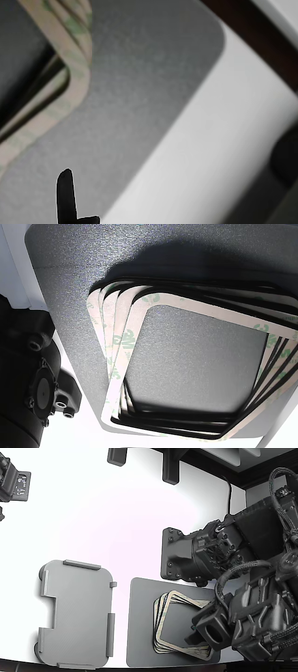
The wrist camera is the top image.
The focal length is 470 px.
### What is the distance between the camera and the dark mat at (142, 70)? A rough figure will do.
Around 0.29 m

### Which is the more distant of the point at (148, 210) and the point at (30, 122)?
The point at (148, 210)

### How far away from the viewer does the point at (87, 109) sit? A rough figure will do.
Around 0.29 m

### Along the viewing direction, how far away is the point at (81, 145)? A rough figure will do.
Around 0.29 m

